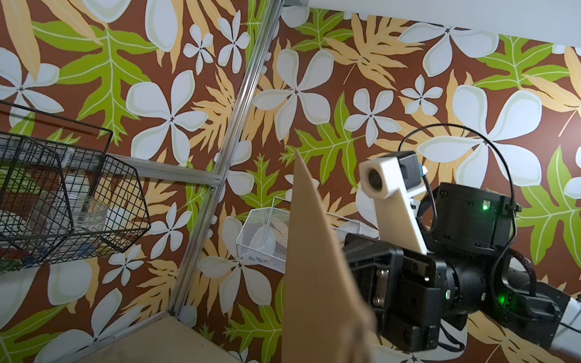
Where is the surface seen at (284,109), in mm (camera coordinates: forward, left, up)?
(795, 15, 196)

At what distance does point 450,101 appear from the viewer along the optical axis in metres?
0.62

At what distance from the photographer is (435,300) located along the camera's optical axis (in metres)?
0.21

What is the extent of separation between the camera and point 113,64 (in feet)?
1.60

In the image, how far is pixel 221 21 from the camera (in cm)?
66.9

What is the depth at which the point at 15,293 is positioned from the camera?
1.583 feet

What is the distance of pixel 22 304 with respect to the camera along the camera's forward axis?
0.50 metres

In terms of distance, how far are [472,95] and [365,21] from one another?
1.091 ft

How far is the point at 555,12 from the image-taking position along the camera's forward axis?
1.881ft

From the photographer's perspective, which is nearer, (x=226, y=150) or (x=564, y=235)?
(x=564, y=235)

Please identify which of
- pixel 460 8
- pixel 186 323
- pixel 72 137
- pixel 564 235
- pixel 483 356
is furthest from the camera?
pixel 186 323

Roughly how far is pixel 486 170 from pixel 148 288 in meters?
0.88

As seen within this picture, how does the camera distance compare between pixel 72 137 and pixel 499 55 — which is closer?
pixel 72 137

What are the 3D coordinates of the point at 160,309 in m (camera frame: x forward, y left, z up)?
(0.820, 0.364, -0.341)

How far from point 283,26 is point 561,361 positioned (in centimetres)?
101.4

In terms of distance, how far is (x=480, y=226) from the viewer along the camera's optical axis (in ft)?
0.85

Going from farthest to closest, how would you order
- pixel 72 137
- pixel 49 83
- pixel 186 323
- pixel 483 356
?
pixel 186 323, pixel 483 356, pixel 72 137, pixel 49 83

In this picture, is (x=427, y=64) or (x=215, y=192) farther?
(x=215, y=192)

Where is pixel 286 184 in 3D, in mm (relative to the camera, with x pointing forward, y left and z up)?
(775, 9, -7)

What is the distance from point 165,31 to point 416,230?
1.864 ft

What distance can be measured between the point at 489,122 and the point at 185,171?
2.397ft

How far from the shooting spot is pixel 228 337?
806mm

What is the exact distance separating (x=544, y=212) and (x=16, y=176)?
93.2 cm
